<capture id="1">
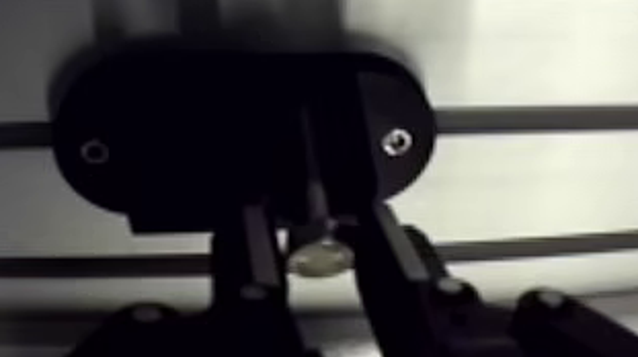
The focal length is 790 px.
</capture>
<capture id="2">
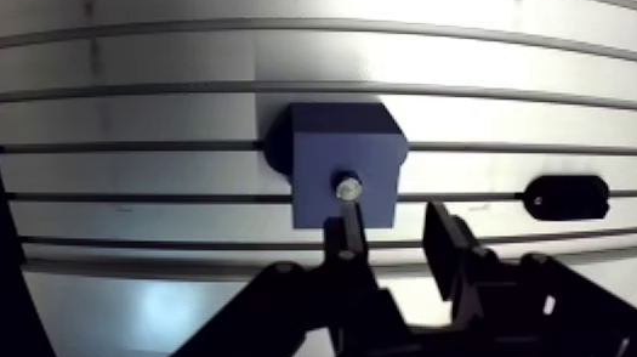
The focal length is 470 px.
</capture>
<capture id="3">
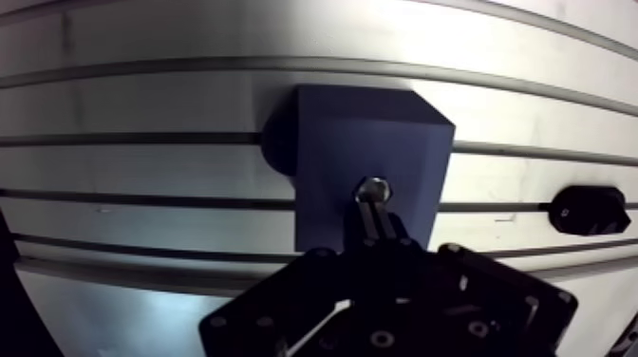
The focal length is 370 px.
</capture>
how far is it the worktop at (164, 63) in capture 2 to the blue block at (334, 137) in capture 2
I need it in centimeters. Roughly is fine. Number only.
15

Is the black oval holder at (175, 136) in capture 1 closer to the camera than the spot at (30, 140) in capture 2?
yes

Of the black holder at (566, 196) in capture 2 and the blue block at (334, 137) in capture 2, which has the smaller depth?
blue block

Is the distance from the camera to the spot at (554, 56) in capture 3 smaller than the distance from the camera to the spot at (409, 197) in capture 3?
no

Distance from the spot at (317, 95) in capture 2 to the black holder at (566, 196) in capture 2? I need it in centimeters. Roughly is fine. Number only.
26

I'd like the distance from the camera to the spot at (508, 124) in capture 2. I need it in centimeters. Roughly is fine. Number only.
39

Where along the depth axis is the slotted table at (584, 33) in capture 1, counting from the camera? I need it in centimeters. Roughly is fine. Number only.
21

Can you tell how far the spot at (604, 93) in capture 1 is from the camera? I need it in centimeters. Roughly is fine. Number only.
23

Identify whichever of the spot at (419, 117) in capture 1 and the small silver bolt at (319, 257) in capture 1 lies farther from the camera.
spot at (419, 117) in capture 1

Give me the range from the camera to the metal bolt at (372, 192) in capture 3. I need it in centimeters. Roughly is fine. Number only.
18

